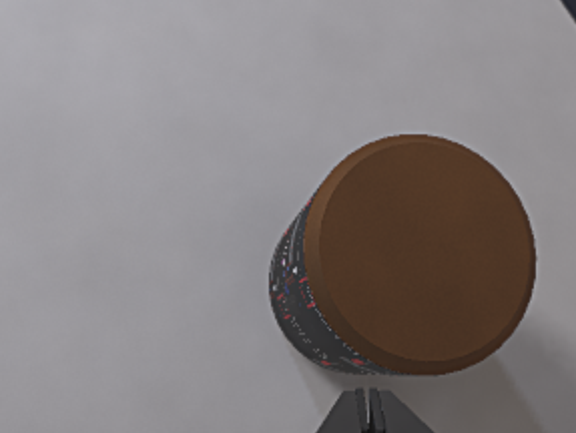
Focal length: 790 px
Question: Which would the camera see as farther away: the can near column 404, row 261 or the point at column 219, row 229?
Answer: point at column 219, row 229

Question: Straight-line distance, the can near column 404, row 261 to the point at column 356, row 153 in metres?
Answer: 0.036

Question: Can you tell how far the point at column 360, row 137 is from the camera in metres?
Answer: 0.360

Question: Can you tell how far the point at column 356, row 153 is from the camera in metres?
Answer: 0.246

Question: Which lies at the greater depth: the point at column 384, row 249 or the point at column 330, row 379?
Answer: point at column 330, row 379

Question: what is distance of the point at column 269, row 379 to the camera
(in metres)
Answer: 0.336

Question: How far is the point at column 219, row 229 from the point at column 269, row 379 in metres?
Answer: 0.065

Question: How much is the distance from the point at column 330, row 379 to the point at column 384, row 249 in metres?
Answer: 0.117

